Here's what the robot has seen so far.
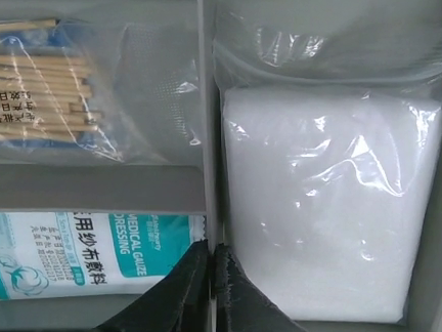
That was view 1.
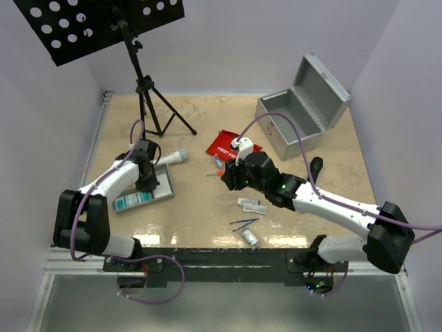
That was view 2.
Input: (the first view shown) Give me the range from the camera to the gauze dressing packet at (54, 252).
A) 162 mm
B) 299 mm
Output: A)
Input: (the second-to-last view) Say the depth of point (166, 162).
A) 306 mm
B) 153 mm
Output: B)
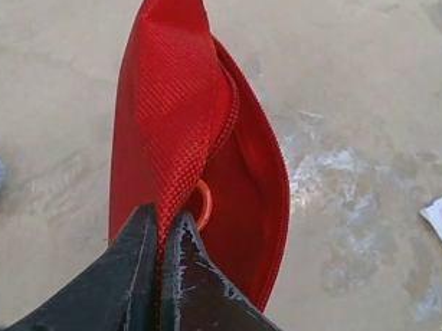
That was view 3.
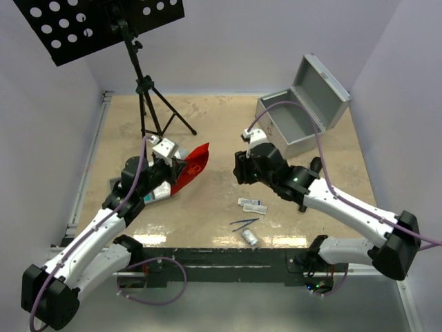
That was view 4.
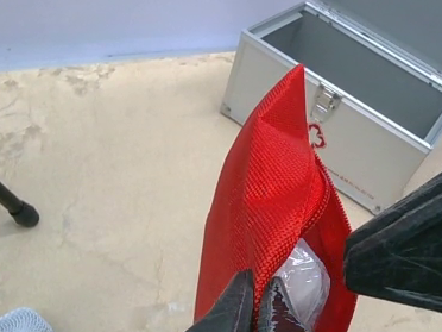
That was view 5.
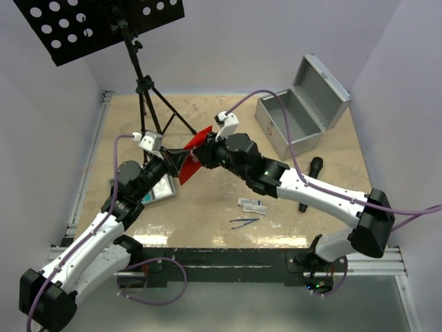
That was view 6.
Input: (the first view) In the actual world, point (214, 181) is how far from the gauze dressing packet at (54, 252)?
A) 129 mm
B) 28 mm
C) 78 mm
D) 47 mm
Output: C)
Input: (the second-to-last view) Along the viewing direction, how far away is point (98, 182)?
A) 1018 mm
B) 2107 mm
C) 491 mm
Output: C)
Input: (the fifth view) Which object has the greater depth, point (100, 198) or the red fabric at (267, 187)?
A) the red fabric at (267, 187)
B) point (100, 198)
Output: B)
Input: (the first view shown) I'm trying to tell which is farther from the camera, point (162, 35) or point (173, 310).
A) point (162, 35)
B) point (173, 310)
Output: A)
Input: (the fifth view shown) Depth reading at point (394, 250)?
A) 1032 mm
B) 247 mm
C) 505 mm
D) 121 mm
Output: D)
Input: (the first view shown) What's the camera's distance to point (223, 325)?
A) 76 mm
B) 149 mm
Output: A)
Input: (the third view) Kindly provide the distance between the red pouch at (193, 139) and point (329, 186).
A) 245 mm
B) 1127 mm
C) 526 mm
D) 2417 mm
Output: A)
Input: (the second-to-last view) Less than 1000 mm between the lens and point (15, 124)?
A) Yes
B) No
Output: A)
